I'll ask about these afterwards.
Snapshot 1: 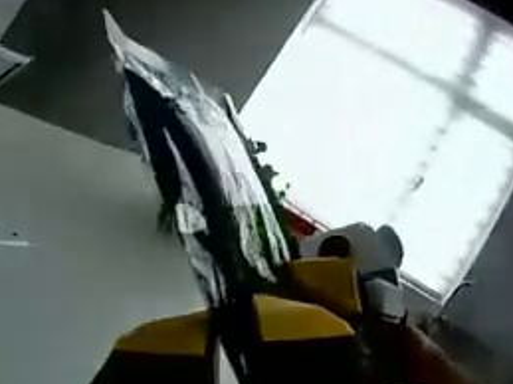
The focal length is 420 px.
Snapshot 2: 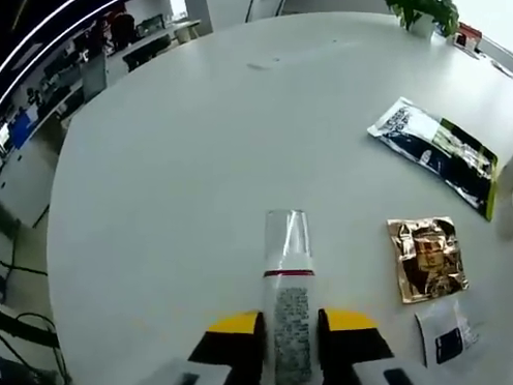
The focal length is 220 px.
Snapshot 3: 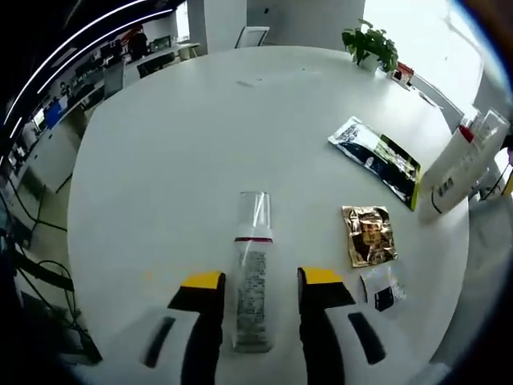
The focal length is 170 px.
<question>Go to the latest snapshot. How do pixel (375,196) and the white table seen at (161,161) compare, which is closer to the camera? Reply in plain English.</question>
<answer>pixel (375,196)</answer>
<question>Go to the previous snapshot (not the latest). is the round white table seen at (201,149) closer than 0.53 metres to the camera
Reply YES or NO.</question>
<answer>YES</answer>
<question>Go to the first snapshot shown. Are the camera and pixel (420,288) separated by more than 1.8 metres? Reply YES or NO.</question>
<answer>YES</answer>
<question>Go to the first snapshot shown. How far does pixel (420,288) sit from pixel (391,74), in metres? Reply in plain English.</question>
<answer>Straight line: 1.34 metres.</answer>
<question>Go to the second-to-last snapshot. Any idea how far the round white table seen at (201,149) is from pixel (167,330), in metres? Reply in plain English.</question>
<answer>Roughly 0.17 metres.</answer>
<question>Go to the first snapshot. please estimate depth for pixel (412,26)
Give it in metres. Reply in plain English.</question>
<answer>It's roughly 2.45 metres from the lens.</answer>
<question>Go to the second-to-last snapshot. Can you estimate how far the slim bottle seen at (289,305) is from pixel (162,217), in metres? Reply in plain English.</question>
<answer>roughly 0.14 metres</answer>
